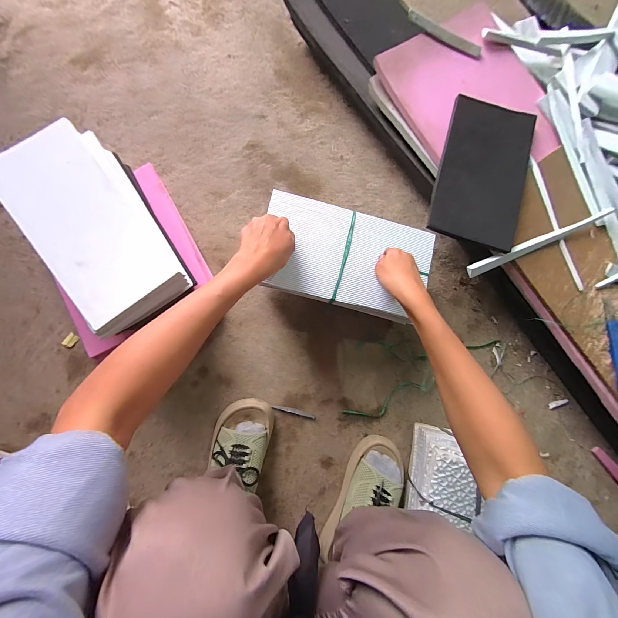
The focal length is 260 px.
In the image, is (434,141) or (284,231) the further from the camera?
(434,141)

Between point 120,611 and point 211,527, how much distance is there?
0.173 feet

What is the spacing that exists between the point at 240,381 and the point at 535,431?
622mm

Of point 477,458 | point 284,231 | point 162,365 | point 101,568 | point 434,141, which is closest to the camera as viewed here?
point 101,568

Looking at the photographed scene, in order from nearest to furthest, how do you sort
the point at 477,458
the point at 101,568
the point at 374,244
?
the point at 101,568, the point at 477,458, the point at 374,244

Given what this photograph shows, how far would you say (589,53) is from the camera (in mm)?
523

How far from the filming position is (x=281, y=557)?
0.201 metres

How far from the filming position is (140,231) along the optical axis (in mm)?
416

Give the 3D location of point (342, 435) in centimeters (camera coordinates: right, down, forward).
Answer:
(6.9, 25.7, 53.1)

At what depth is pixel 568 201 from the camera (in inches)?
19.60

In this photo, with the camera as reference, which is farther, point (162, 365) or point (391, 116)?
point (391, 116)

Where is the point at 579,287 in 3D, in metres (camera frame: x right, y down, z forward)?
(0.494, -0.039, 0.478)

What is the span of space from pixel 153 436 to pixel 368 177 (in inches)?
27.25

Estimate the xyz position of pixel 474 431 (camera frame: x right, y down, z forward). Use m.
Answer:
(0.166, 0.123, 0.263)

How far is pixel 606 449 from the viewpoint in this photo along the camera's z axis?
0.539m

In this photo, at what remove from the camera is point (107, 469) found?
17.6cm

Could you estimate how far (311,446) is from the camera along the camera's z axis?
20.69 inches

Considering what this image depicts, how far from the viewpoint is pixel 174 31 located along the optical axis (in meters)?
0.597

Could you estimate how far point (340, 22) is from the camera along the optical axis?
0.545m

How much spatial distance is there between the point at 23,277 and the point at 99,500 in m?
0.588

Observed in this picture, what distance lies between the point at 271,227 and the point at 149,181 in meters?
0.335

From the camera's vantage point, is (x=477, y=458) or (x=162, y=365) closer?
(x=162, y=365)

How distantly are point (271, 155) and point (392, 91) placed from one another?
0.868 feet
